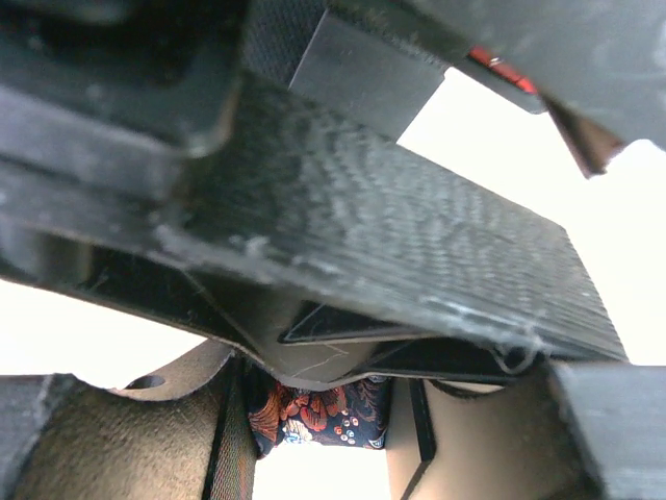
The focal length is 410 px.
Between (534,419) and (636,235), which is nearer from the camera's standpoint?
(534,419)

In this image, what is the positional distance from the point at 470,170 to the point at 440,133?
0.058 ft

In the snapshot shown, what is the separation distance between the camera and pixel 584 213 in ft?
0.504

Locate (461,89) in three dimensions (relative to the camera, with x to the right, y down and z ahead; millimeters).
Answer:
(45, -58, 145)

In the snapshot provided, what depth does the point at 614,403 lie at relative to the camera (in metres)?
0.033

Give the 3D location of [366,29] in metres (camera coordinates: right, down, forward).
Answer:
(0.007, -0.050, 0.092)

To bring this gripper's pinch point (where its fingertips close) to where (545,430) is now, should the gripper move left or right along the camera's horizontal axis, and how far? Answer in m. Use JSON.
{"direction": "right", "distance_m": 0.020}

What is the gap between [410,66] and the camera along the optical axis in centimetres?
10.0

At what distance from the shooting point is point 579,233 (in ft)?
0.507

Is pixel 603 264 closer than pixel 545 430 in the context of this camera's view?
No

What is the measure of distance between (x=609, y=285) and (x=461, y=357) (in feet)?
0.410

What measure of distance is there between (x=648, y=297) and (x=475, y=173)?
0.282 ft

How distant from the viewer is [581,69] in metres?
0.035

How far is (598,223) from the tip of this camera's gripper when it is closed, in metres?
0.108

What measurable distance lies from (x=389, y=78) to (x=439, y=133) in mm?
52

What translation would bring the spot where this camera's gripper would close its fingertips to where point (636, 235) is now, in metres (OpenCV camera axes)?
(0.119, -0.025, 0.006)

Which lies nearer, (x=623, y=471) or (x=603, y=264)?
(x=623, y=471)

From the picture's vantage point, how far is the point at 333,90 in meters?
0.103

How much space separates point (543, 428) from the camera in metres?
0.032

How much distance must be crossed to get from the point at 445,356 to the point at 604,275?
0.122m

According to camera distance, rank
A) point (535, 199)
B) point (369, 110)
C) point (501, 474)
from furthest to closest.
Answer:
point (535, 199), point (369, 110), point (501, 474)

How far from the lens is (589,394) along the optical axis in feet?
0.110

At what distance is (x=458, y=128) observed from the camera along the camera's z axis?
0.147 m

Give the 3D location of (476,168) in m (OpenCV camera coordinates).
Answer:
(0.052, -0.031, 0.150)

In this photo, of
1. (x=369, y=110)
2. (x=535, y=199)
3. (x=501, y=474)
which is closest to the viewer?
(x=501, y=474)
